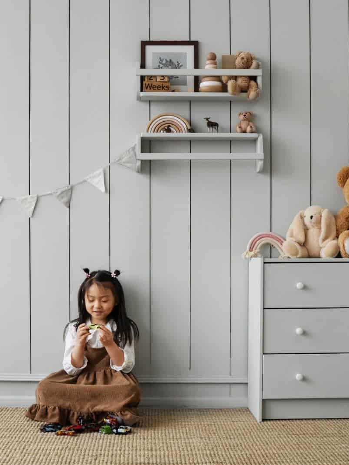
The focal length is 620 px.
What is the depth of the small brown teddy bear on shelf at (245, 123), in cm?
269.3
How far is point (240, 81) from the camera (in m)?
2.652
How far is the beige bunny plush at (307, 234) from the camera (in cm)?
263.3
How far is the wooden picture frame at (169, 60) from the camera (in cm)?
271.7
